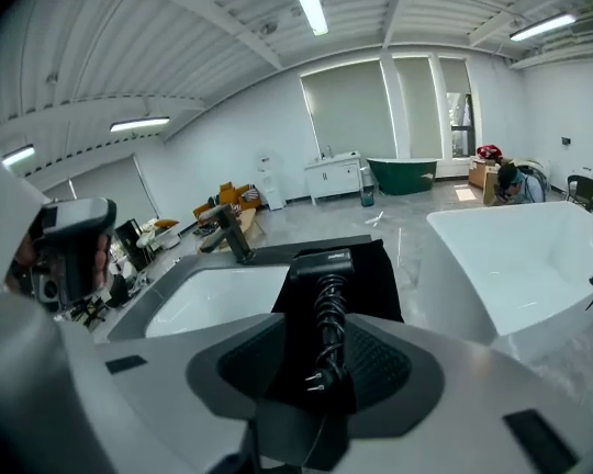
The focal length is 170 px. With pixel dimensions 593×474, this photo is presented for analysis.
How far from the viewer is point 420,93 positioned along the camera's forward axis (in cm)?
202.1

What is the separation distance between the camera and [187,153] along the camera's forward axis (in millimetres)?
3771

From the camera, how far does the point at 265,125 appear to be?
3099 mm

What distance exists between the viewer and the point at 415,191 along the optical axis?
2446mm

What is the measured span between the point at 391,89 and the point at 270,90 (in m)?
2.393

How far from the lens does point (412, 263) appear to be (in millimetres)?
1227

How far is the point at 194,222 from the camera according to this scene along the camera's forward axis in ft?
15.617

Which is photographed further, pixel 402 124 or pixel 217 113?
pixel 217 113

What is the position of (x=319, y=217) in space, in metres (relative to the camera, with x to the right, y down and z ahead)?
(0.365, -0.315, 2.654)

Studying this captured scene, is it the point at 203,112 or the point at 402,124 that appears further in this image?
the point at 203,112

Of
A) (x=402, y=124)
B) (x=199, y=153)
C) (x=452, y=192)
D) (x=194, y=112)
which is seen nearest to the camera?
(x=452, y=192)

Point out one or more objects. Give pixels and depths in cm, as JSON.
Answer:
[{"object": "dryer", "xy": [328, 271], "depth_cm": 28.0}, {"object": "bag", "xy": [383, 275], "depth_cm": 28.9}]

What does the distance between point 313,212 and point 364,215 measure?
960 mm

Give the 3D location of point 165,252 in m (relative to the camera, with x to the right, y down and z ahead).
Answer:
(-3.037, 0.377, 3.318)

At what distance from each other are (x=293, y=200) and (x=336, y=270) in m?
3.692

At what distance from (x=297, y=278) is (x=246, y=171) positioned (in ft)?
12.998

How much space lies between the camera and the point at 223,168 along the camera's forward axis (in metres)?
3.790

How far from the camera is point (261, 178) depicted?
3483mm
